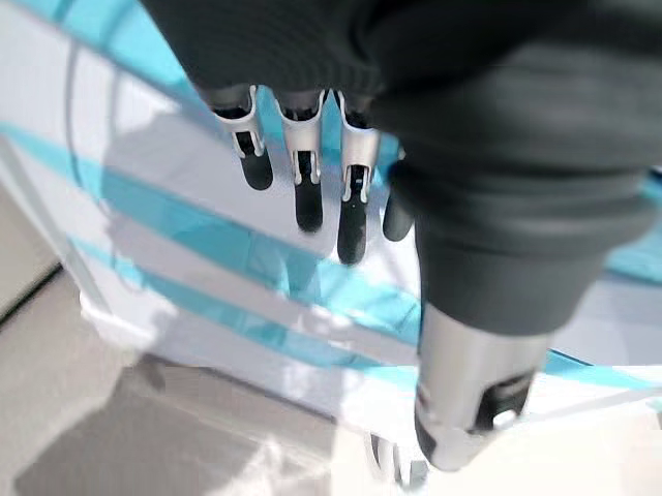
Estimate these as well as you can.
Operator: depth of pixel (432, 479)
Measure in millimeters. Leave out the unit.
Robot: 553
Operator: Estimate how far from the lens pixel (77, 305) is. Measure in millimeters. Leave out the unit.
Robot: 615
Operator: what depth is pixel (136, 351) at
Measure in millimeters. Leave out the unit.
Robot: 599
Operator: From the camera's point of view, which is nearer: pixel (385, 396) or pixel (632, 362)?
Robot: pixel (632, 362)
